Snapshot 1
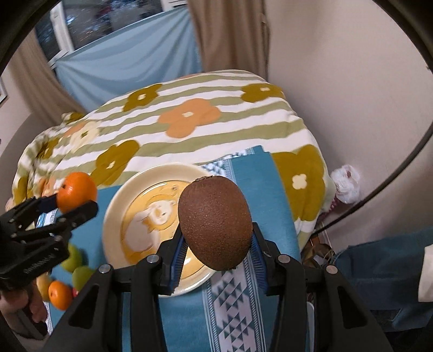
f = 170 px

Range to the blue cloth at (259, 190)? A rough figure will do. Approx. 0.25 metres.
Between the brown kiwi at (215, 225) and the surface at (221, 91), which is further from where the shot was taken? The surface at (221, 91).
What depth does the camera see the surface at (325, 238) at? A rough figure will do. Approx. 0.74 metres.
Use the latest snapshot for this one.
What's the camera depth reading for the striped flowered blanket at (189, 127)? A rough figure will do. Approx. 0.66 metres.
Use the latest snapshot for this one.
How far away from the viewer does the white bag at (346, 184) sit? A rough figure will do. Approx. 0.52 metres.
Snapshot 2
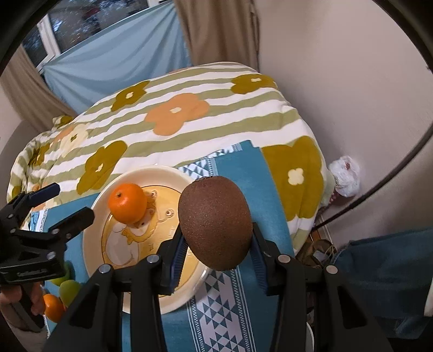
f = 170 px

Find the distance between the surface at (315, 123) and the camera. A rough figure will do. Approx. 0.68 metres.
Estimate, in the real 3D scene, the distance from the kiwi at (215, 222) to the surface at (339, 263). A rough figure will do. Approx. 0.48 metres.
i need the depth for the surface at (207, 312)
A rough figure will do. Approx. 0.15 metres.
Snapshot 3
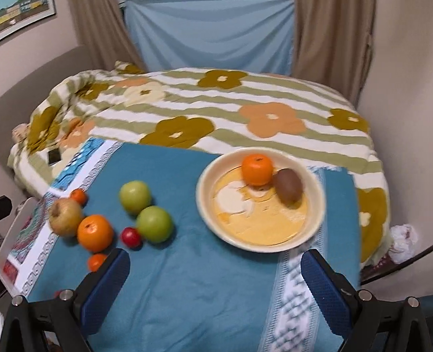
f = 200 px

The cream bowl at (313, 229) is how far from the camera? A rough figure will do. Approx. 0.25 metres.
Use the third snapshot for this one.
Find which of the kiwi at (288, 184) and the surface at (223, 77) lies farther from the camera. The surface at (223, 77).
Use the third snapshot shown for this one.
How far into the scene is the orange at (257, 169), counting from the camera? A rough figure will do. Approx. 0.32 metres.
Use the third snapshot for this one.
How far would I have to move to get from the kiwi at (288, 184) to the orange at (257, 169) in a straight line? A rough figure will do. Approx. 0.05 metres.
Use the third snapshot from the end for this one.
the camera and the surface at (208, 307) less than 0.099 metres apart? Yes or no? No.
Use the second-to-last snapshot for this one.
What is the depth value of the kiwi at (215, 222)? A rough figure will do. Approx. 0.09 metres.
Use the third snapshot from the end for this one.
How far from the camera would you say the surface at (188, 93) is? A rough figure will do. Approx. 0.81 metres.
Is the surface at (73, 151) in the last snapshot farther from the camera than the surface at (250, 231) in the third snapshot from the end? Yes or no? Yes.
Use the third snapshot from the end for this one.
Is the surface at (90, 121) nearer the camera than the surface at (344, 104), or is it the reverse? The surface at (344, 104).
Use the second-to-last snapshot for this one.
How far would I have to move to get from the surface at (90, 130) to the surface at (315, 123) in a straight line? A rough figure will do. Approx. 1.24 metres.
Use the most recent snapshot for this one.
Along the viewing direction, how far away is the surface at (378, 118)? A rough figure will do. Approx. 0.86 metres.
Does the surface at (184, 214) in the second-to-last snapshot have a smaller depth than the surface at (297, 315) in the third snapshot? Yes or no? Yes.
